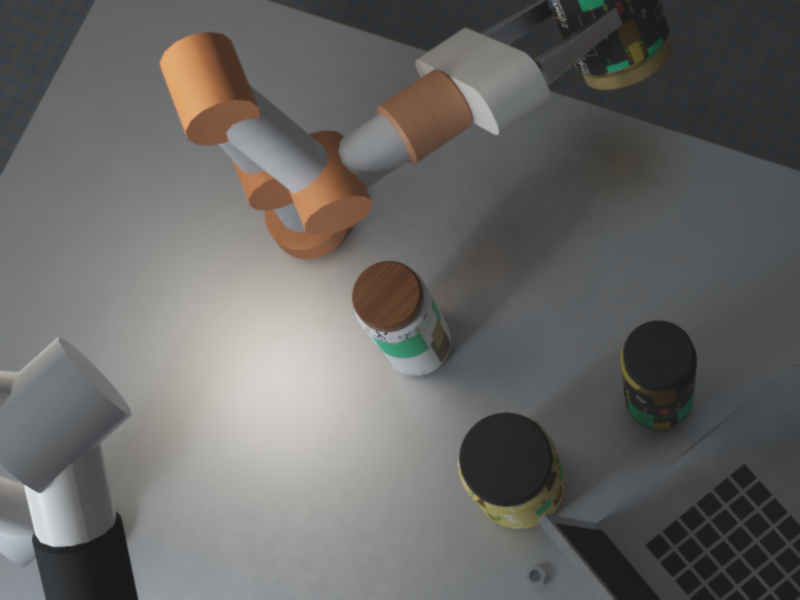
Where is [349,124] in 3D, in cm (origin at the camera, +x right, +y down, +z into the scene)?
(-5.1, -17.6, 132.4)

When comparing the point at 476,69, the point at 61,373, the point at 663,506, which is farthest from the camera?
the point at 663,506

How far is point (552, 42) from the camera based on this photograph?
221.5 cm

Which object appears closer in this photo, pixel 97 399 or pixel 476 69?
pixel 97 399

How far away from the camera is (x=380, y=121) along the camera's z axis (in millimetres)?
1081

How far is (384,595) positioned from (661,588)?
0.243 meters

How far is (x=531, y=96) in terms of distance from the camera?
1.053 metres

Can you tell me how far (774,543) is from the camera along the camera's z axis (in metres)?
1.114

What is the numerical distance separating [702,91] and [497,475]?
1245 mm

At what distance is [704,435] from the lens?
1.155 meters

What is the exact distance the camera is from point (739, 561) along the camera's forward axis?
1.115 metres

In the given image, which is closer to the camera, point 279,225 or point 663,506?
point 663,506

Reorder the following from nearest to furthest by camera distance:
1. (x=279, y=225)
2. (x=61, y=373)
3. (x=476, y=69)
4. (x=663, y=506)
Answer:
(x=61, y=373) < (x=476, y=69) < (x=663, y=506) < (x=279, y=225)

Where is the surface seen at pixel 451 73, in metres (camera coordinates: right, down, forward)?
(0.042, -0.187, 1.087)

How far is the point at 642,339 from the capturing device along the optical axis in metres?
1.048

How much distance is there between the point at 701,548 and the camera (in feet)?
3.688

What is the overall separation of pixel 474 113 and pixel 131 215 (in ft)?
1.387

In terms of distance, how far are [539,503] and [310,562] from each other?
9.33 inches

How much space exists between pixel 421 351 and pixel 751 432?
295mm

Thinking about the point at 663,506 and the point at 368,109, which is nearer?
the point at 663,506

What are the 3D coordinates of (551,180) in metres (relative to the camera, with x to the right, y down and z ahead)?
(0.145, -0.115, 1.265)

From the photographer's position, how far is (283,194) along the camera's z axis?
3.776 ft

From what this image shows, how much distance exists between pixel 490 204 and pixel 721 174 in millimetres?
218
